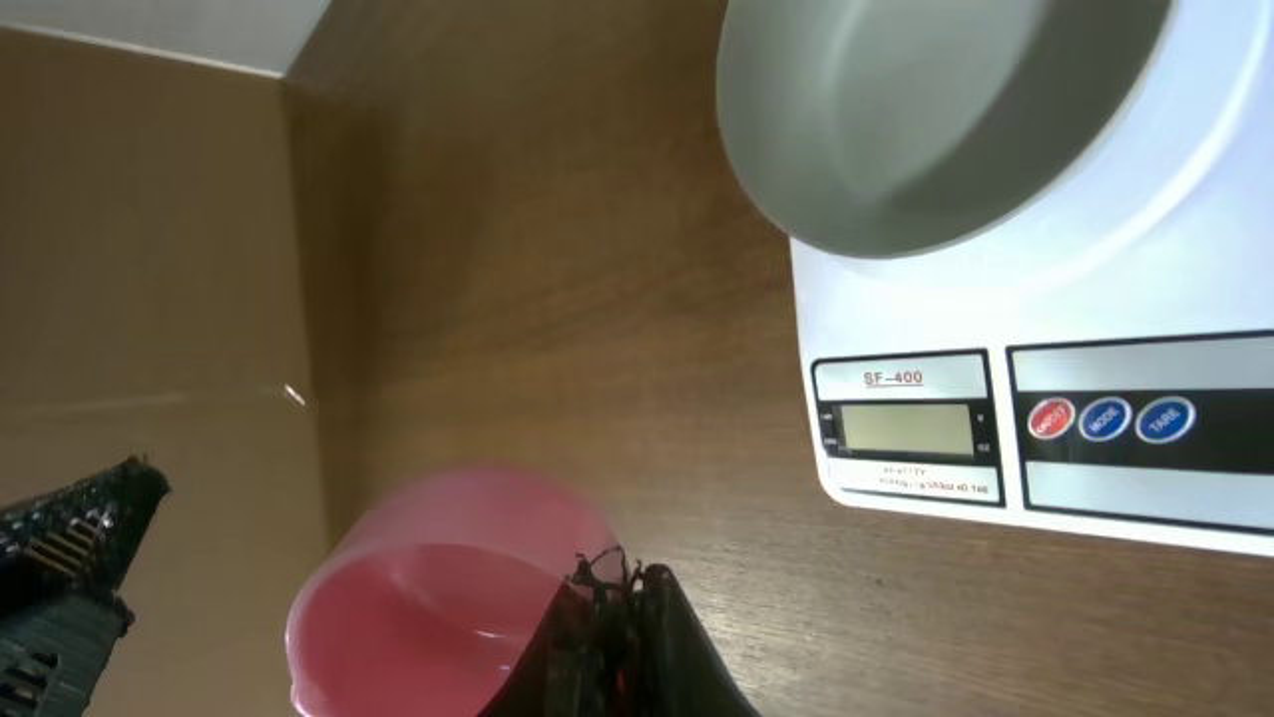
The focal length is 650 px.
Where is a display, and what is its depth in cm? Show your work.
Pixel: (886, 427)
Opposite edges: (843, 431), (972, 431)
Size in the image = 972 − 843 = 129 px
True size ≈ 4.8 cm
Distance from the camera = focal length × true size / size in the image = 650 × 4.8 / 129 = 24.2 cm
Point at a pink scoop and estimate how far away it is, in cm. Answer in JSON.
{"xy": [423, 604], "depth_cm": 12.4}
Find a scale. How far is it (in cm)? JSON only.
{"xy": [1032, 236], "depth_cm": 19.3}
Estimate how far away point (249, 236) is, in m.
0.82
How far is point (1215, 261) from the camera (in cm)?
17.2
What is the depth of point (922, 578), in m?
0.26
